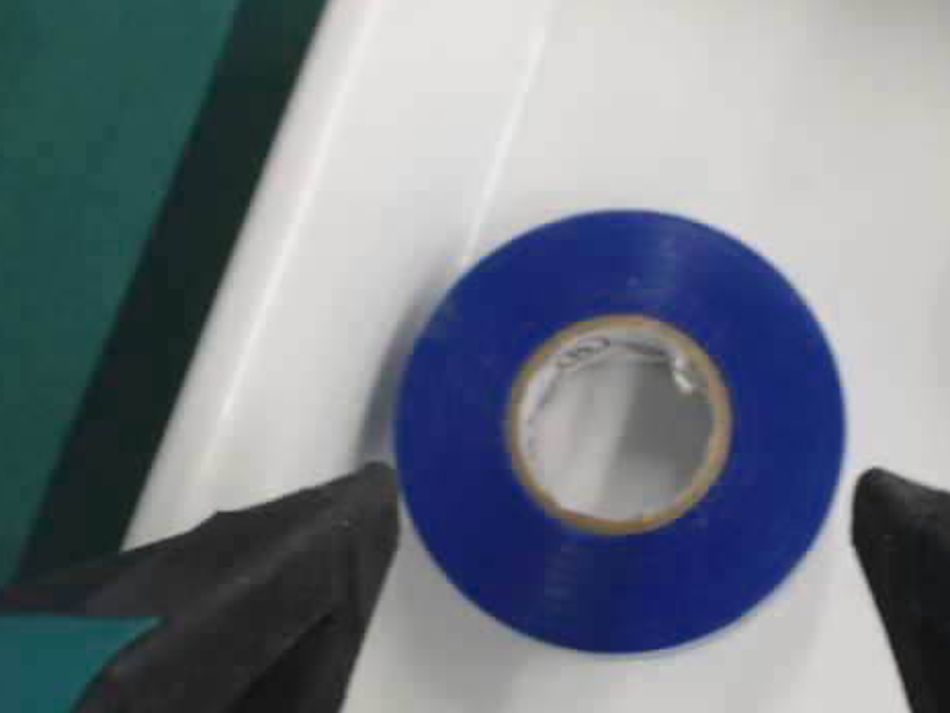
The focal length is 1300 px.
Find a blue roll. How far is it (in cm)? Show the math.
Pixel: (631, 586)
Endpoints: (461, 590), (778, 273)
Span in pixels = sqrt((778 - 461)^2 + (590 - 273)^2) = 448 px
True span ≈ 7.4 cm
Depth = focal length * true span / span in pixels = 1300 * 7.4 / 448 = 21.5 cm
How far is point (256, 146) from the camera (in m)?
0.253
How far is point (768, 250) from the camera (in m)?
0.239
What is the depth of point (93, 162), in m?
0.252
